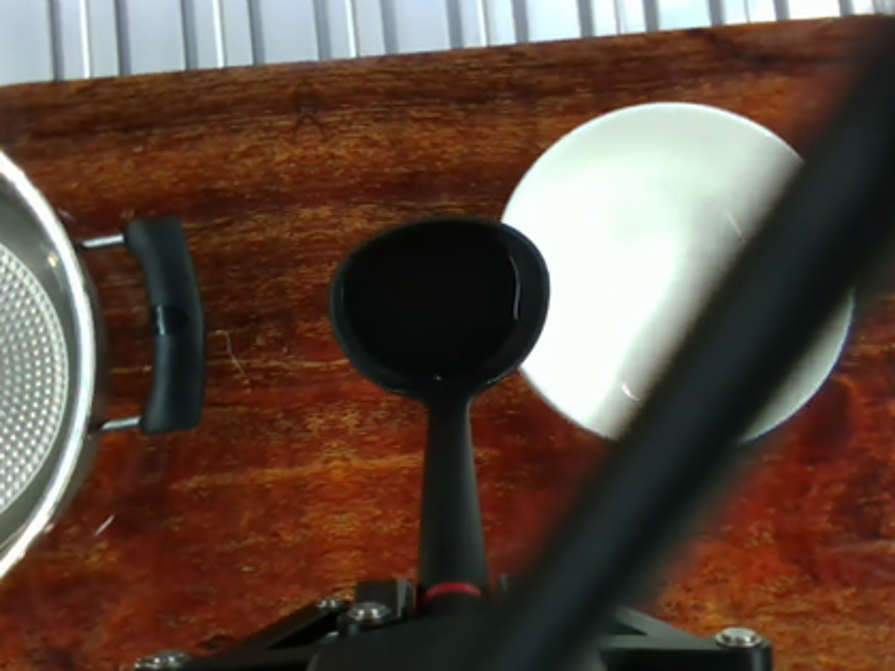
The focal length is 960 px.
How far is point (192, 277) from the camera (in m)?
0.462
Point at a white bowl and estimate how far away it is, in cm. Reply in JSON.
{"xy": [638, 203], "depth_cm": 56.6}
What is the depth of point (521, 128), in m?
0.586
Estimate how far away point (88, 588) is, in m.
0.555
